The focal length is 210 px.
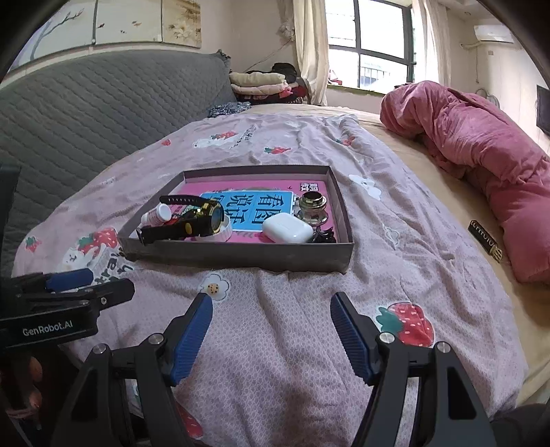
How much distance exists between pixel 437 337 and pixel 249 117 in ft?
3.40

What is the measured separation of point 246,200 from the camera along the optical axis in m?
0.34

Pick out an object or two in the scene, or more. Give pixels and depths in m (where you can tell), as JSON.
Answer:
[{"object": "pink strawberry-print sheet", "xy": [395, 275], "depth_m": 0.199}, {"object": "grey padded headboard", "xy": [86, 113]}, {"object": "glass jar", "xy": [311, 208]}, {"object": "dark clip", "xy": [323, 238]}, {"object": "rolled red quilt", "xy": [481, 155]}, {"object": "white pill bottle", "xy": [156, 217], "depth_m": 0.266}]

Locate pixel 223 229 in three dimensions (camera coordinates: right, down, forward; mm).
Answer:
(-60, -14, 253)

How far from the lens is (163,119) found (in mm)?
858

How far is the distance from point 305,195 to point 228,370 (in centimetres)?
22.0

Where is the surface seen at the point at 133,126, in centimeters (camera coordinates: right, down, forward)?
(-61.7, -50.5, 68.2)

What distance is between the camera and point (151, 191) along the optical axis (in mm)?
393

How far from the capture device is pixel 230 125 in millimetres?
795

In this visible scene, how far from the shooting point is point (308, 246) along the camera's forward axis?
201 millimetres

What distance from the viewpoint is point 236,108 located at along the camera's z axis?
4.235 ft

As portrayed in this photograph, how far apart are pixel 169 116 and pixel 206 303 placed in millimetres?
1175

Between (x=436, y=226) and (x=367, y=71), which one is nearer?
(x=436, y=226)

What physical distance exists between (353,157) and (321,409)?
529 millimetres

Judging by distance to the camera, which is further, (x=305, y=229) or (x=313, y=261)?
(x=305, y=229)

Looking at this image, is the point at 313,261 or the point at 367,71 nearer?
the point at 313,261

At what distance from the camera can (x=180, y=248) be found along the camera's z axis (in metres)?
0.22

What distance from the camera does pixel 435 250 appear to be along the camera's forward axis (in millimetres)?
235
